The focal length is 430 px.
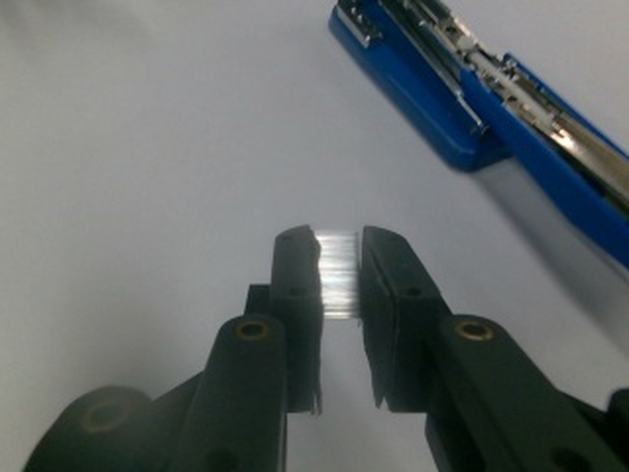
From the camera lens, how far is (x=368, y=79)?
0.746ft

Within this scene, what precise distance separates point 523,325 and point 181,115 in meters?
0.183

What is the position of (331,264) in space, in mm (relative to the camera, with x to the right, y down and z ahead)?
(4, 7, 102)

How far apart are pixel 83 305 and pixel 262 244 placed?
7.5 cm

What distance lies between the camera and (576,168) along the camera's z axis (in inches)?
6.10

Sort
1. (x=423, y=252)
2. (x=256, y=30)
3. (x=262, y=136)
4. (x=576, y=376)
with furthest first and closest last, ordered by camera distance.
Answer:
(x=256, y=30) > (x=262, y=136) > (x=423, y=252) > (x=576, y=376)

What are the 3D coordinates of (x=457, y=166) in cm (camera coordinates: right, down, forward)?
(6.3, -3.1, 19.2)

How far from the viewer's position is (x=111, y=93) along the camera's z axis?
0.748ft

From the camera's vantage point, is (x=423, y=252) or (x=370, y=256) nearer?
(x=370, y=256)

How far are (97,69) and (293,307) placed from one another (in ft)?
0.751

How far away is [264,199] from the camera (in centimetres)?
18.9

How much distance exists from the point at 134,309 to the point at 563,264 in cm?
16.9

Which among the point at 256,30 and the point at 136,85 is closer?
the point at 136,85

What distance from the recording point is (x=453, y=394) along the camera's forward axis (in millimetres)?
64

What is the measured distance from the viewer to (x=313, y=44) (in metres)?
0.244

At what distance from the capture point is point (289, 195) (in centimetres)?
19.0

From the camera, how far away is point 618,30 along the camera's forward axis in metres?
0.243
